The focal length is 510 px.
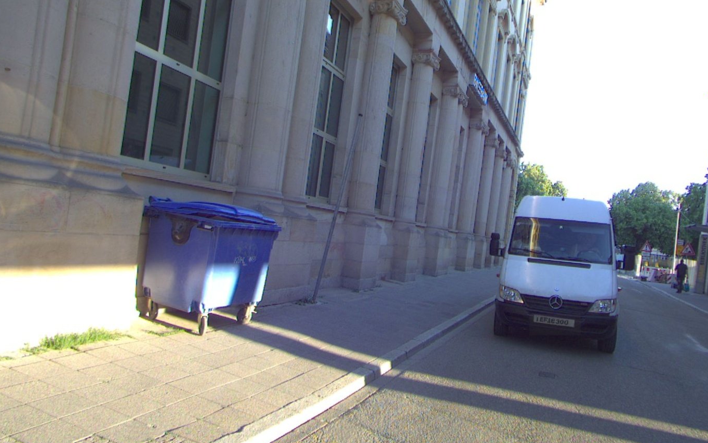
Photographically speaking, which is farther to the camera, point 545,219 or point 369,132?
point 369,132

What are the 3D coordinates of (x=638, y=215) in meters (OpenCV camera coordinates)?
(40.26, -0.85, 69.85)

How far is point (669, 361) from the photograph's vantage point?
7633 mm

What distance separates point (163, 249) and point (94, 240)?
0.96 meters

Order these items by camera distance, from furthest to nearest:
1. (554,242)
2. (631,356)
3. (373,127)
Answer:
(373,127)
(554,242)
(631,356)

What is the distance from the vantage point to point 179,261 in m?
5.60

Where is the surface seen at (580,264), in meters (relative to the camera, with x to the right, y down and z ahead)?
(3.58, 0.65, 7.84)

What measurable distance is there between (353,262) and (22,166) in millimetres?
7055

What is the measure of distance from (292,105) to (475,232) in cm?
1728

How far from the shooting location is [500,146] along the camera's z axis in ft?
85.7

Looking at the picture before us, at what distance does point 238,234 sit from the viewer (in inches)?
226

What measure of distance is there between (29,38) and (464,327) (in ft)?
24.3

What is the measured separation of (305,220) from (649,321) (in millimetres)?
9604

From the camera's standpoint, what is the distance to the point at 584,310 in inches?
288

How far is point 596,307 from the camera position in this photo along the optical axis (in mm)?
7317

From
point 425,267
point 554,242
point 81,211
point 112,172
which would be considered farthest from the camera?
point 425,267

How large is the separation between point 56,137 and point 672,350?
31.4 ft

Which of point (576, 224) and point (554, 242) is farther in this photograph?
point (554, 242)

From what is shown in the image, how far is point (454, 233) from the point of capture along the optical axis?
1985cm

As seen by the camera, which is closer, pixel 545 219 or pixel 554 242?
pixel 545 219

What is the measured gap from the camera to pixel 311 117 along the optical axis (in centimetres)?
824

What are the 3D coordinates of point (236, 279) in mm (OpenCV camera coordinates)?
(-1298, 622, 5831)

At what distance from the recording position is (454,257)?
19.9m
